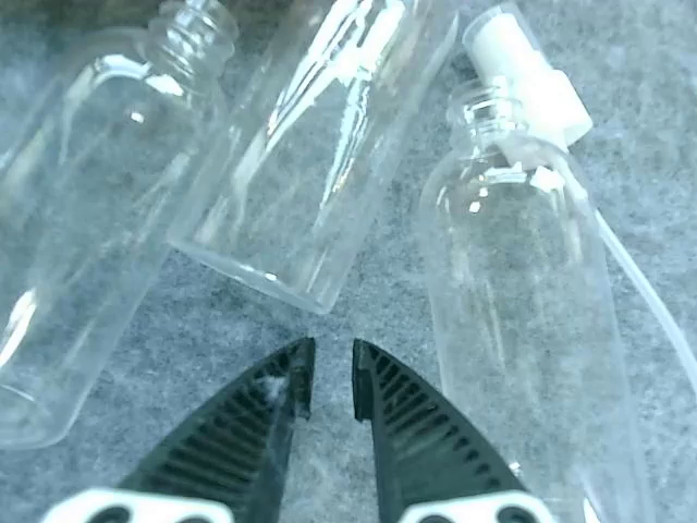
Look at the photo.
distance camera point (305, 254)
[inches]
5.4 inches
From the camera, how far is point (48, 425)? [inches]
5.0 inches
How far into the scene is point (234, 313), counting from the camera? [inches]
5.3 inches
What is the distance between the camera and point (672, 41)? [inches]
6.2 inches
